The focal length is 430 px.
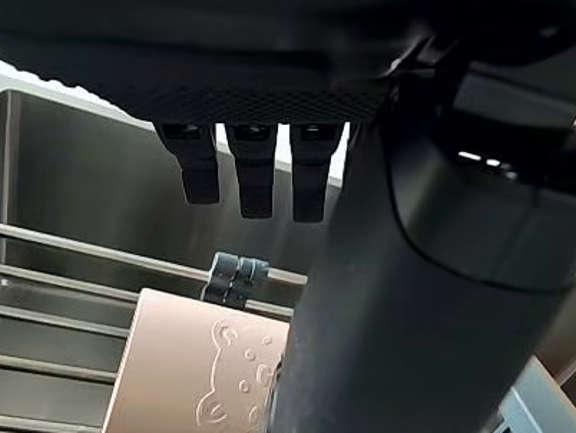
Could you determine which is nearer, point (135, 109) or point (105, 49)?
point (105, 49)

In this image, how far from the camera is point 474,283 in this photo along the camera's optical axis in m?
0.06

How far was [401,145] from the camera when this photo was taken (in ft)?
0.21

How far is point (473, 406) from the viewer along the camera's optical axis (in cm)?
7.4

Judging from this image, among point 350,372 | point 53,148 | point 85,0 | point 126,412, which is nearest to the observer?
point 85,0

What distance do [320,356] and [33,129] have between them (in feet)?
1.18

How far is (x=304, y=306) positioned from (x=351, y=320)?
0.047 ft

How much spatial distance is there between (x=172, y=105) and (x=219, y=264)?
179 mm

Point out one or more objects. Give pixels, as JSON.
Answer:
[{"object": "mug", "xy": [198, 399]}]

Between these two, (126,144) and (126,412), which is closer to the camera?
(126,412)

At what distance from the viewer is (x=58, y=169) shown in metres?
0.37

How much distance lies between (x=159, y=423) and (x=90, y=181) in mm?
267

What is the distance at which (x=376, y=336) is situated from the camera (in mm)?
72

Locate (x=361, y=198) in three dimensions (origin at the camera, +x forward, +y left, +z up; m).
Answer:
(0.069, -0.012, 0.003)

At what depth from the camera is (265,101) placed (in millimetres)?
79

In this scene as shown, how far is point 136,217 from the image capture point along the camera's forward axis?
15.91 inches

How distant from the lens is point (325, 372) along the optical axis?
0.08m

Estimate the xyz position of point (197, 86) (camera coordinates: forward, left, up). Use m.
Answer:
(0.066, 0.014, 0.020)
